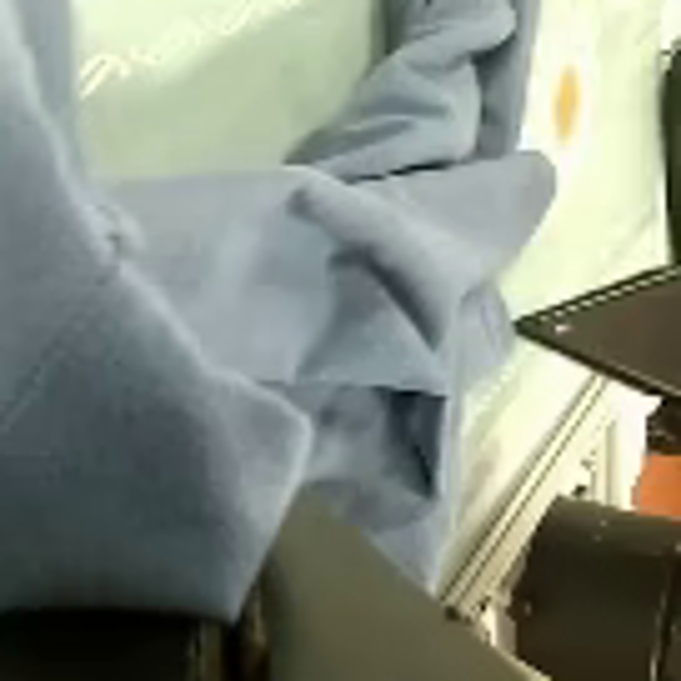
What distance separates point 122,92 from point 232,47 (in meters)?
0.053

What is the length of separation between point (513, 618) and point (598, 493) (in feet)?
0.556

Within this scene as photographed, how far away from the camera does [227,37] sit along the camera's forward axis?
344mm

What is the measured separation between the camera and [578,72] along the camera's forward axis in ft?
2.052

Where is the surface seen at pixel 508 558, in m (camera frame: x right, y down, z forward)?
(0.083, 0.109, 0.614)

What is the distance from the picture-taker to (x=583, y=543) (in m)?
0.631

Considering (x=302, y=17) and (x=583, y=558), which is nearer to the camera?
(x=302, y=17)

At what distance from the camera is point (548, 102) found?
1.945ft

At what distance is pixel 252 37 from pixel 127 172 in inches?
2.72

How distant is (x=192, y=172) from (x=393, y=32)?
5.13 inches

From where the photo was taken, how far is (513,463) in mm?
632

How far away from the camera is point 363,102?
0.413 meters

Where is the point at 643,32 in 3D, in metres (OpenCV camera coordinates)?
(0.178, -0.181, 0.719)

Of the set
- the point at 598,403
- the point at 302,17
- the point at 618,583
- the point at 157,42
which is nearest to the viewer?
the point at 157,42

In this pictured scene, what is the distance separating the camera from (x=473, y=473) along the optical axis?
0.578 meters

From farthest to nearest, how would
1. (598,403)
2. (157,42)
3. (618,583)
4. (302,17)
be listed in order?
(598,403)
(618,583)
(302,17)
(157,42)

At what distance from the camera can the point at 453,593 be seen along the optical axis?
57.6 centimetres

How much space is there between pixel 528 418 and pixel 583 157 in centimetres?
14.2

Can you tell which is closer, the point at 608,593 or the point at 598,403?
the point at 608,593

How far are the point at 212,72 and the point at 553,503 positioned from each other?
0.400m

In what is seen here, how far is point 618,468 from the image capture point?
809 mm

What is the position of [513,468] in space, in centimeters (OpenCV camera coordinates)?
(8.9, 6.6, 63.3)
